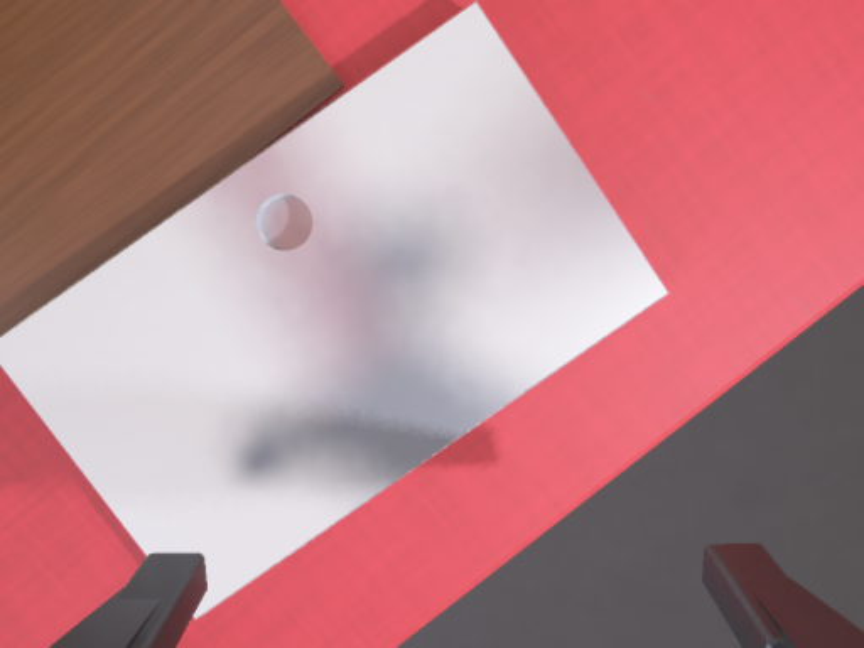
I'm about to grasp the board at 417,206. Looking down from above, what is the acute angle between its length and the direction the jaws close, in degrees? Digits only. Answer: 33
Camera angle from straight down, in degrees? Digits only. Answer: 5
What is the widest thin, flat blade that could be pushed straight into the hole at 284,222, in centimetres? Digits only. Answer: 1.2
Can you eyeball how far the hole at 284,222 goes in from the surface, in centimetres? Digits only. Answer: 0.6
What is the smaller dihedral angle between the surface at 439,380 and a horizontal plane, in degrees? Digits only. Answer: 0
